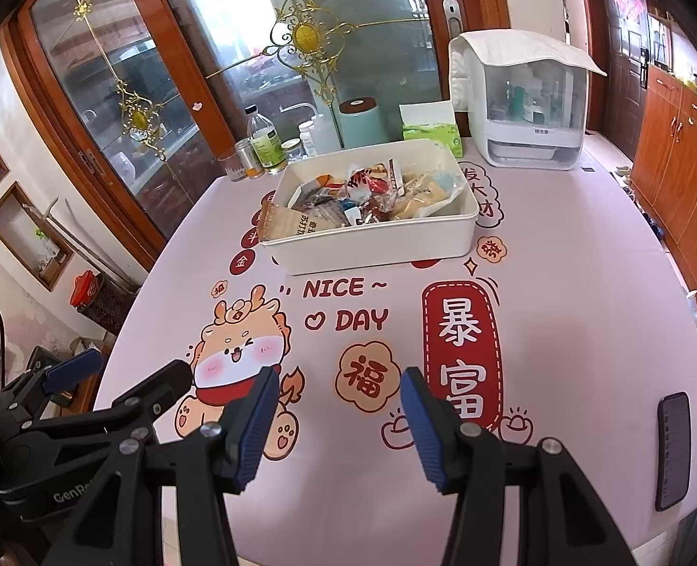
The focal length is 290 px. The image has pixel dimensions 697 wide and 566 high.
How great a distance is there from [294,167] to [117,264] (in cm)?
139.3

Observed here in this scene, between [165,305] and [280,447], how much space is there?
1.274 ft

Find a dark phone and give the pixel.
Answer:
(673,450)

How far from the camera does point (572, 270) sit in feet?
1.113

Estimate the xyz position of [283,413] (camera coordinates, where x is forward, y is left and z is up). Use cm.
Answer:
(32.0, 7.8, -15.8)

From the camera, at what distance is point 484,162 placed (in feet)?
1.791

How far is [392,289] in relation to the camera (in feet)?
1.305

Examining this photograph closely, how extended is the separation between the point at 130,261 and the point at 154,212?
423 mm

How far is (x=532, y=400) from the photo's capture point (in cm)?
25.7

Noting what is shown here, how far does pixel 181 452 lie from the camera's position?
0.063 meters

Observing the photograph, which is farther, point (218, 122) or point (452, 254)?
point (218, 122)

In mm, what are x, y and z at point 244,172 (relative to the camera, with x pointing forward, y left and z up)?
(735, 289, 312)

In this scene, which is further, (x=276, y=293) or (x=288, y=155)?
(x=288, y=155)

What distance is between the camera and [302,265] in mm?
433

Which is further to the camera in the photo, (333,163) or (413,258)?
(333,163)

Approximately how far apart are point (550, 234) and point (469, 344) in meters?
0.252

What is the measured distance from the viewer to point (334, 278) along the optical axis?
0.435 metres

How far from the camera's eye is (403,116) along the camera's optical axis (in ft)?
1.884
